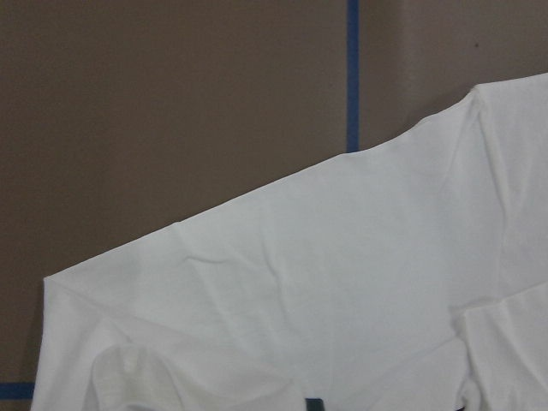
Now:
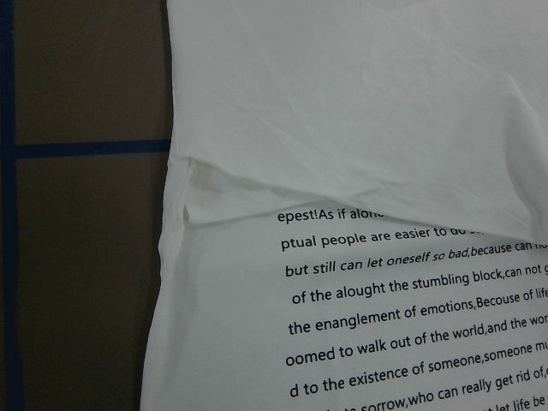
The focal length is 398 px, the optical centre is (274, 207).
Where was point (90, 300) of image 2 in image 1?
out of view
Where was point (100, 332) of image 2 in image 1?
out of view
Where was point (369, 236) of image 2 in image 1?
out of view
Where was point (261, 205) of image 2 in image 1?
out of view
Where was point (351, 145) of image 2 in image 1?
out of view
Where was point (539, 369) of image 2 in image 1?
out of view
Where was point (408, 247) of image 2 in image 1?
out of view
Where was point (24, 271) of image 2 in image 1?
out of view
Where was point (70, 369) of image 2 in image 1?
out of view
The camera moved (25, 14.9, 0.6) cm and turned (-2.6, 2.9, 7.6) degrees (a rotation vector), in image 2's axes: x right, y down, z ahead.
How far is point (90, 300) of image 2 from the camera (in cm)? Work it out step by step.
Same point in image 1: out of view, so can't triangulate
Depth by eye ≈ 28.1 cm
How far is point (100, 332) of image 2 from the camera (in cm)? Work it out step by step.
Same point in image 1: out of view, so can't triangulate
Depth by eye ≈ 27.9 cm
